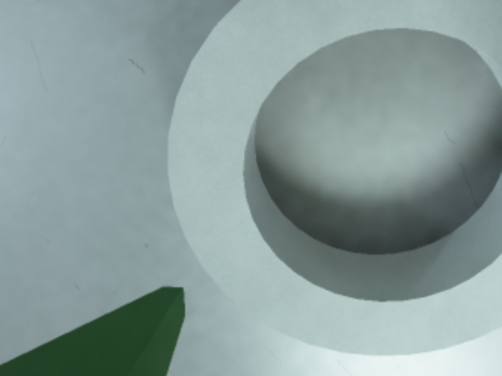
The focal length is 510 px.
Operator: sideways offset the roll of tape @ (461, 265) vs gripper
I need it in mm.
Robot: Right 32 mm.
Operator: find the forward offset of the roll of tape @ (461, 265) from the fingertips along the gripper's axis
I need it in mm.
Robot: 35 mm.
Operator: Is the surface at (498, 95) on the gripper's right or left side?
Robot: Right.
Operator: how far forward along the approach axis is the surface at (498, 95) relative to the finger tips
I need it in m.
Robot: 0.051 m.
